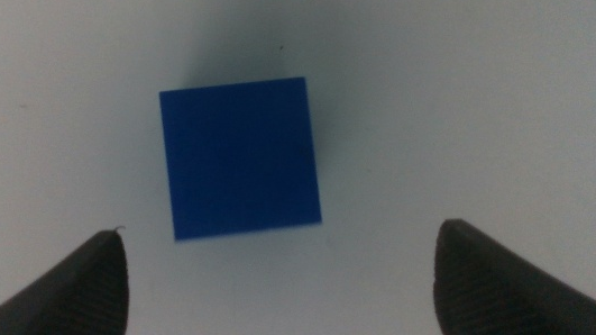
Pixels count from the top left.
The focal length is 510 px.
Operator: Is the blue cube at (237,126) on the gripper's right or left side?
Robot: left
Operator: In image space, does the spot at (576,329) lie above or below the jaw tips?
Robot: below
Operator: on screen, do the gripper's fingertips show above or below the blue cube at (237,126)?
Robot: below
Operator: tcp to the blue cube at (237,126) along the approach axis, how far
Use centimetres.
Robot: 6.3
